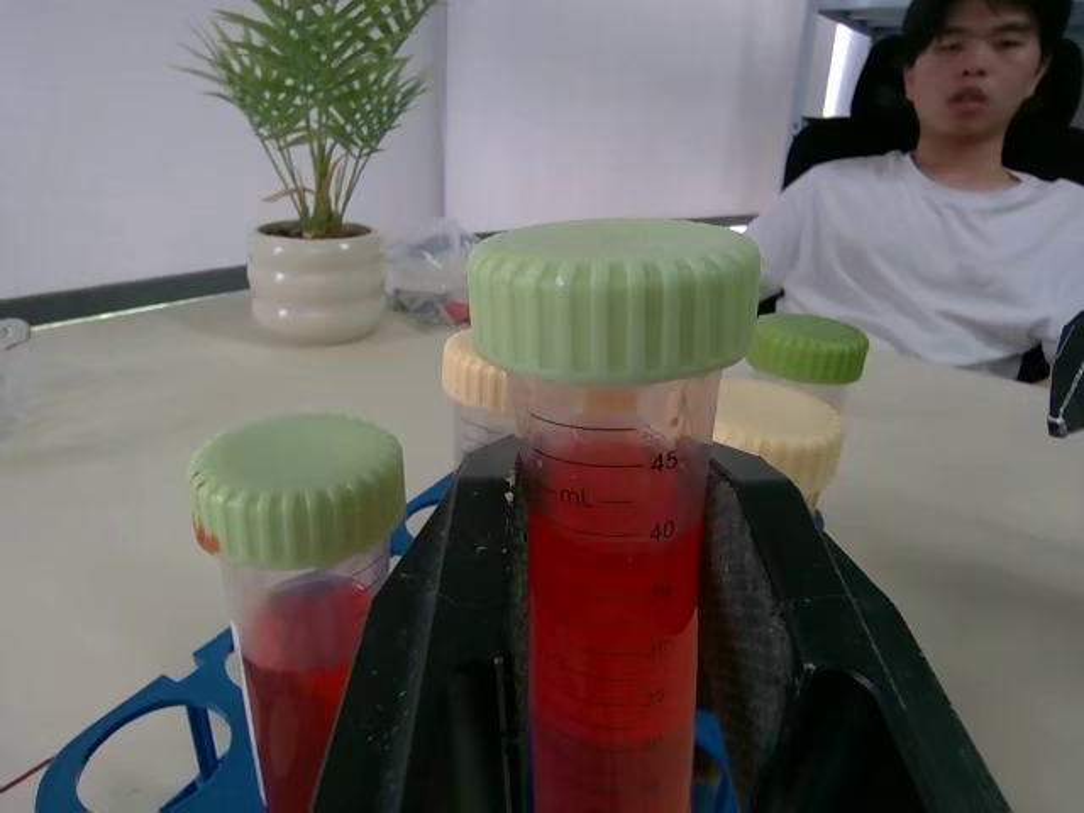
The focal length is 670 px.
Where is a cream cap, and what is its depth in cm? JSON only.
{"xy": [476, 385], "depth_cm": 16.0}
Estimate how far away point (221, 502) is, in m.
0.104
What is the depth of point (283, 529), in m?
0.104
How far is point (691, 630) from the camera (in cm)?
9.2
